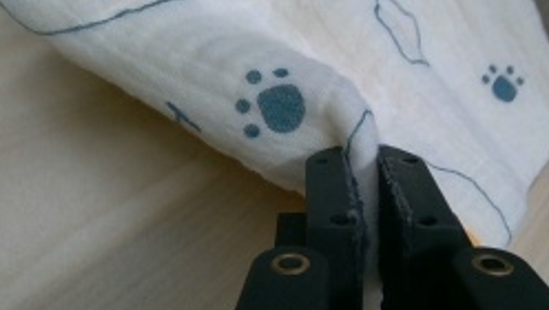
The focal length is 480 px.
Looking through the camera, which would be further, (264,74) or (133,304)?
(133,304)

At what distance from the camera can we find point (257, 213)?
5.44 inches

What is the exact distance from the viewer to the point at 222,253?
5.14 inches

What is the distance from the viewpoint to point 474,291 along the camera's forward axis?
0.197 feet

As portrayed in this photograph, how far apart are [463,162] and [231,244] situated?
0.226ft

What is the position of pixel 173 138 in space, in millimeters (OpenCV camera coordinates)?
(-29, -5, 142)

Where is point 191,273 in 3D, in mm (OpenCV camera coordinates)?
(-21, 31, 126)

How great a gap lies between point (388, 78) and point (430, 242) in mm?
68

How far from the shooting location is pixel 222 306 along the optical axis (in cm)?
12.4

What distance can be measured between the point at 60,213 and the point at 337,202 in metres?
0.078

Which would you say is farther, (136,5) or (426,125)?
(426,125)

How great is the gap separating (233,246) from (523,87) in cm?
12.2

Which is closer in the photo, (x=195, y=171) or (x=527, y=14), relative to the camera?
(x=195, y=171)

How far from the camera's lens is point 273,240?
13.6 cm

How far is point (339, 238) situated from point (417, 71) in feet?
0.267

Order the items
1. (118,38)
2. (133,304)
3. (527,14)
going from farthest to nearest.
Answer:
1. (527,14)
2. (133,304)
3. (118,38)

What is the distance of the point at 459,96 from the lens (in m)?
0.156

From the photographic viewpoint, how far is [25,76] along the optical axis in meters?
0.138

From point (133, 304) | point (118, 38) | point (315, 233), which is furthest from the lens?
point (133, 304)

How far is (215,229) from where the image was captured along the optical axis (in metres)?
0.133

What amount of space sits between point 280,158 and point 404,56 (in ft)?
0.215

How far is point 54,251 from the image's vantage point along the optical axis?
12.0 centimetres

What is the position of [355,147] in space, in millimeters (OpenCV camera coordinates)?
(16, -2, 94)
